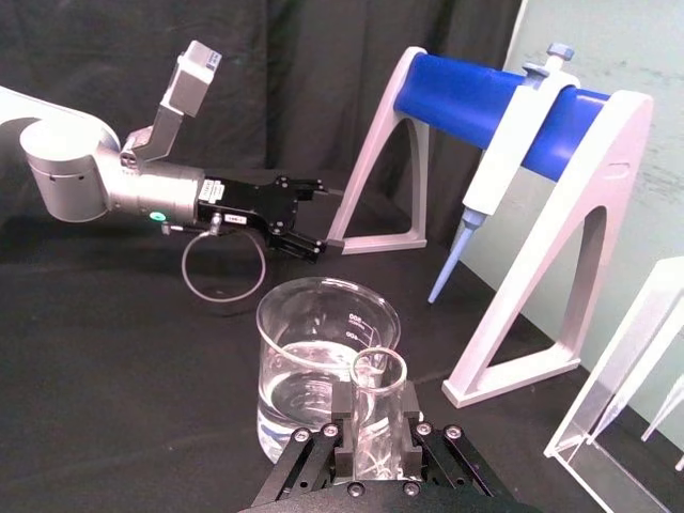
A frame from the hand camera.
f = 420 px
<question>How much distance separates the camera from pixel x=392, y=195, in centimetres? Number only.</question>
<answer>101.4</answer>
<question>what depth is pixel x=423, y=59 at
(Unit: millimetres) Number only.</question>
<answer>481</answer>
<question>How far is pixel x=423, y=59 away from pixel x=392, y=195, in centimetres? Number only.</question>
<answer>54.0</answer>
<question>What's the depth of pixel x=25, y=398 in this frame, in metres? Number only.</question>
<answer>0.330</answer>
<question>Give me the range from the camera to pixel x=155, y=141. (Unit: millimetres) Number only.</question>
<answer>357</answer>
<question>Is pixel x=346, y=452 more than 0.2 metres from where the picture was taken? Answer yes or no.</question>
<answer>No</answer>
